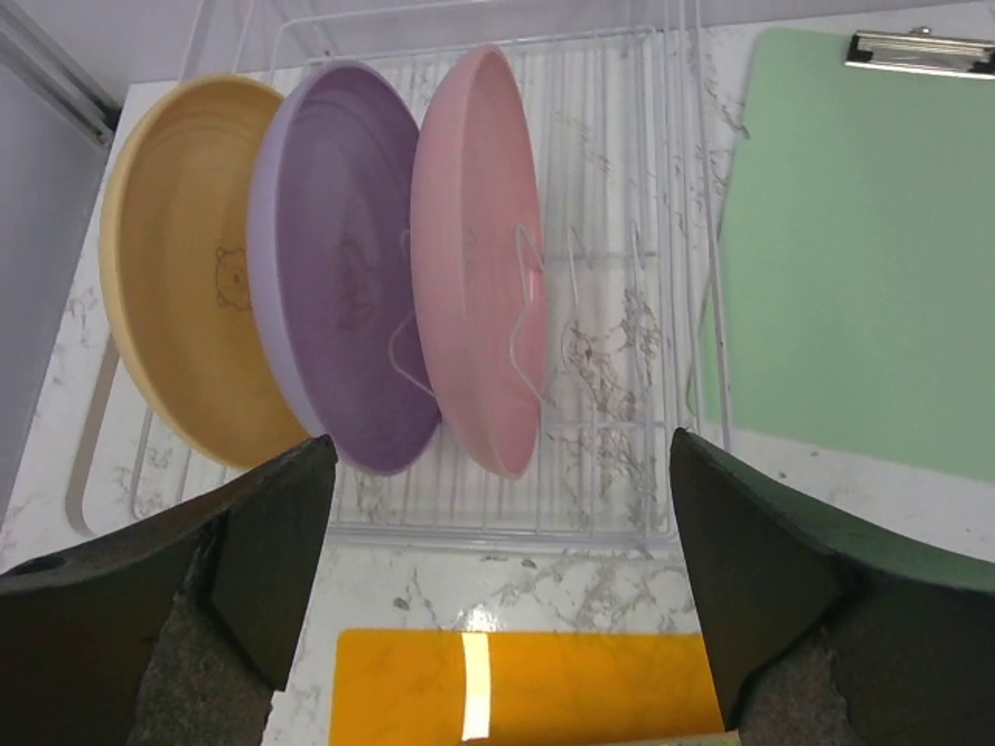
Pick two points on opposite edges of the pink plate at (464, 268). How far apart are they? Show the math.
True size ≈ 16.4 cm
Opposite edges: (463, 56), (491, 470)
Apparent size = √((491 - 463)² + (470 - 56)²) = 415 px
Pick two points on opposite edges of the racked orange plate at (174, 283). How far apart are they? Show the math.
True size ≈ 16.3 cm
Opposite edges: (183, 85), (209, 455)
Apparent size = √((209 - 183)² + (455 - 85)²) = 371 px
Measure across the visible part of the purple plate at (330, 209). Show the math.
True size ≈ 16.6 cm
Opposite edges: (323, 70), (353, 462)
Apparent size = √((353 - 323)² + (462 - 70)²) = 393 px
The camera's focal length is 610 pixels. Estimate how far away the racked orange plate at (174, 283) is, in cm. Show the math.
Depth = focal length · true size / apparent size = 610 · 16.3 / 371 = 26.8 cm
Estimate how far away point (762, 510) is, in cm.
9.5
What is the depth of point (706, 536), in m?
0.121
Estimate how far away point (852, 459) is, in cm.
34.7
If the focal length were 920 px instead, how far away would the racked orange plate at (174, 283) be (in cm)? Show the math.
Depth = focal length · true size / apparent size = 920 · 16.3 / 371 = 40.4 cm
